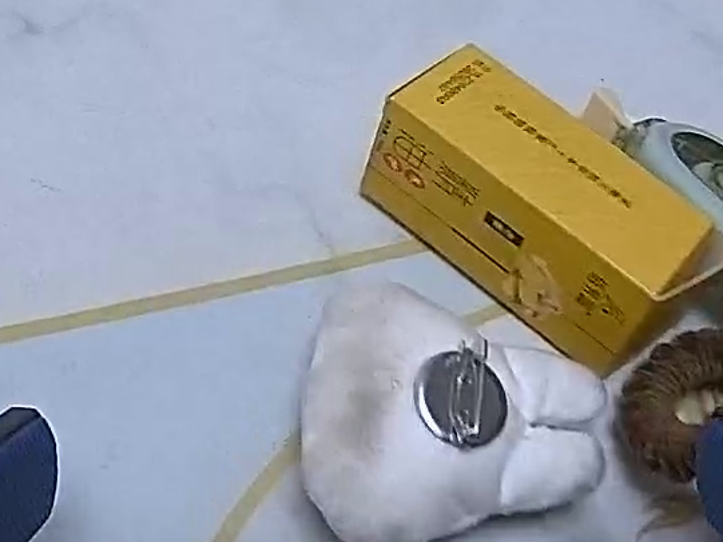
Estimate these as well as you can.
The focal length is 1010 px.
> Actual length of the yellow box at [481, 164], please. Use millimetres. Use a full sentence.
The true length of the yellow box at [481, 164], not its pixel size, is 72mm.
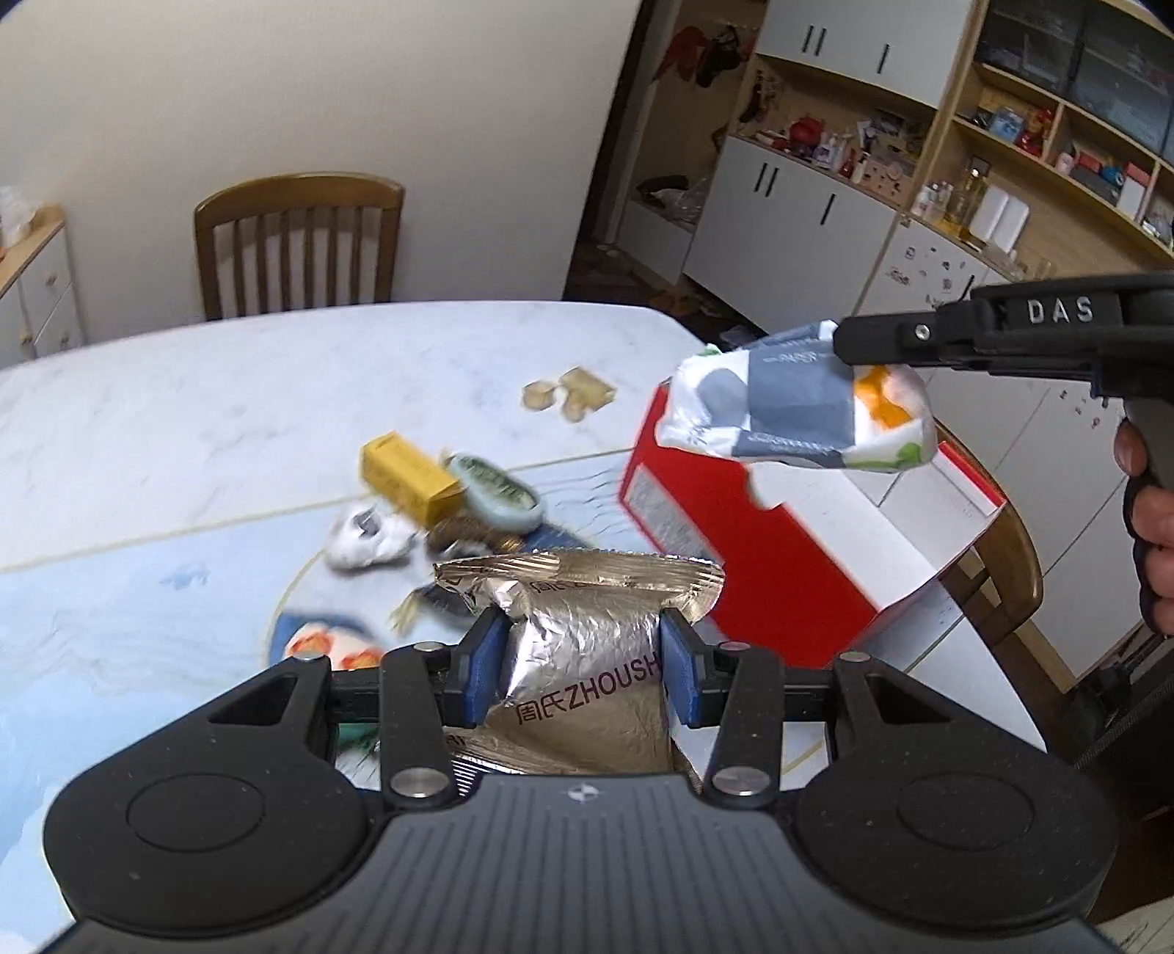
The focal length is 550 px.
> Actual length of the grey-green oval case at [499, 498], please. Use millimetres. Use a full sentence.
The true length of the grey-green oval case at [499, 498], not its pixel size, is 80mm.
